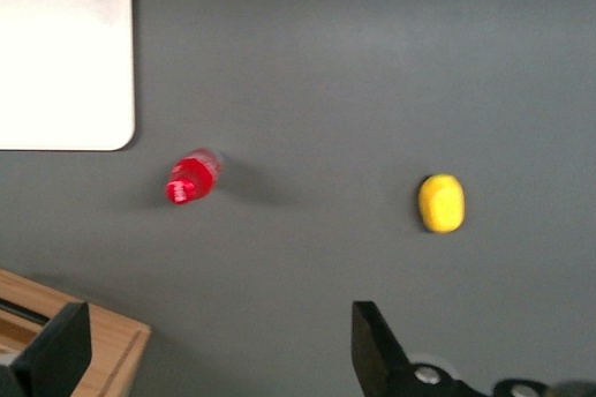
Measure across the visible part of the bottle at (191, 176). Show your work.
Actual size ≈ 4.8 cm
Edge pixels: (174, 167), (212, 187)
Apparent size = √((212 − 174)² + (187 − 167)²) = 43 px
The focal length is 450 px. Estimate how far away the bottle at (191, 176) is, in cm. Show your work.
Depth = focal length × actual size / apparent size = 450 × 4.8 / 43 = 50.2 cm
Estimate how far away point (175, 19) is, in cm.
60.5
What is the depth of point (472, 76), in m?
0.605
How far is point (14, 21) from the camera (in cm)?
61.1
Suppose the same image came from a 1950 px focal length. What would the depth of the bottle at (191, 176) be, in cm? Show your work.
Depth = focal length × actual size / apparent size = 1950 × 4.8 / 43 = 217.7 cm
